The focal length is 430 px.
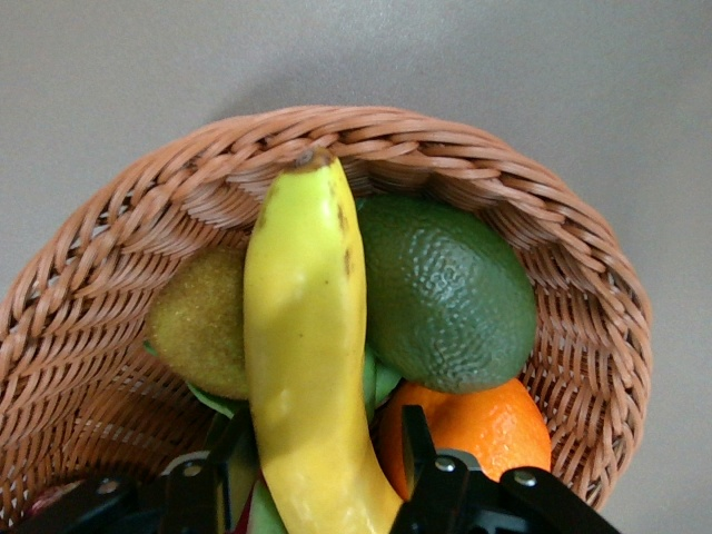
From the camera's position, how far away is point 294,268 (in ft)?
0.369

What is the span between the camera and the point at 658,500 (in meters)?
0.277

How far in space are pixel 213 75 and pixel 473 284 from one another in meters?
0.135

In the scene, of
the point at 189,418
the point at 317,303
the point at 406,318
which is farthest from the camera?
the point at 189,418

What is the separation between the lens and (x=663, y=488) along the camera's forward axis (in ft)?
0.899

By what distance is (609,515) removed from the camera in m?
0.281

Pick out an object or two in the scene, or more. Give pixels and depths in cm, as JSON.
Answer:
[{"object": "basket", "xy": [100, 323], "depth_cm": 16.4}, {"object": "yellow banana", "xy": [307, 335], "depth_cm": 11.7}, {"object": "green avocado", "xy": [445, 288], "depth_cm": 13.6}, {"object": "kiwi", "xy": [201, 327], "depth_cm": 15.1}]

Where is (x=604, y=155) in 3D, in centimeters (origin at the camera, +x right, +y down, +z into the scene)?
(11.4, -5.3, 19.8)

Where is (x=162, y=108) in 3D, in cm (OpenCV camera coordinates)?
(-8.2, -6.8, 18.0)

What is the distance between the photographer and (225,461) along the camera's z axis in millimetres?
121

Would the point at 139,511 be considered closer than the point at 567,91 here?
Yes

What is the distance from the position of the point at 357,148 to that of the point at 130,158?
118 millimetres

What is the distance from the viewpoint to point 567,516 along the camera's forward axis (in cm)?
9.2

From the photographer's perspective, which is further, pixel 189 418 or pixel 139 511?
pixel 189 418

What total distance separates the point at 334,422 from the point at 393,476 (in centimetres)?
6.3

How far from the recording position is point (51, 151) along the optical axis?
7.21 inches

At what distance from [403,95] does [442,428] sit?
0.457 ft

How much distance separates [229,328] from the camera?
15.1 cm
